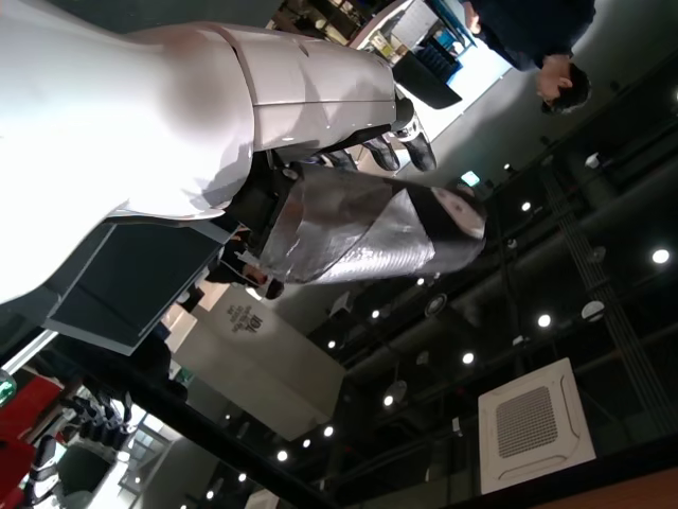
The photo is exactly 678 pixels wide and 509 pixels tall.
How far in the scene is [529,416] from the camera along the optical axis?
131.33 inches

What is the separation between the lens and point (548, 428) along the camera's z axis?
313.0cm

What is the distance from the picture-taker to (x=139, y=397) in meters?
0.721

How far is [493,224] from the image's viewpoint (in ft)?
20.862

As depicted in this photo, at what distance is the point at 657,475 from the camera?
0.653 meters

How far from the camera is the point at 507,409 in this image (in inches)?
139.63

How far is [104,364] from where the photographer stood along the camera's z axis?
27.78 inches

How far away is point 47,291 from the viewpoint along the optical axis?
0.271 metres

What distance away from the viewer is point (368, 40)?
1.510 meters
